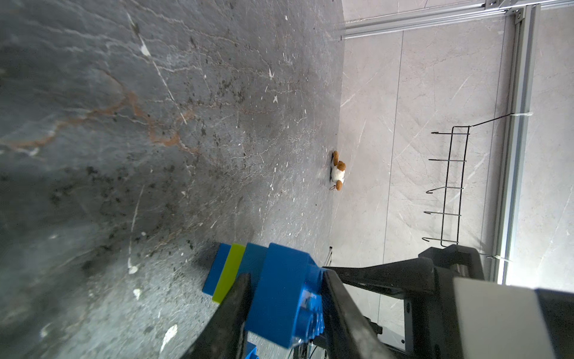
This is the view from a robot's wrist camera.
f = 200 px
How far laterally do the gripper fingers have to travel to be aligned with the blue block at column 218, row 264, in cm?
left 5 cm

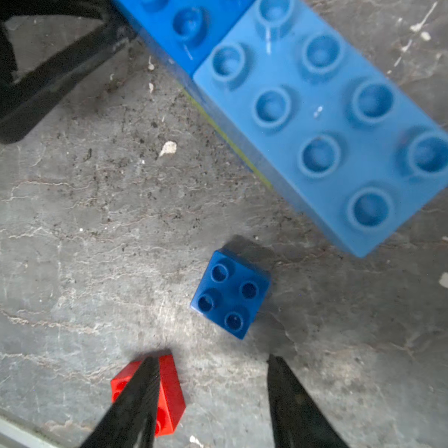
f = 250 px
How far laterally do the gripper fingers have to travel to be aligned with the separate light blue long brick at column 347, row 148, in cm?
right 3 cm

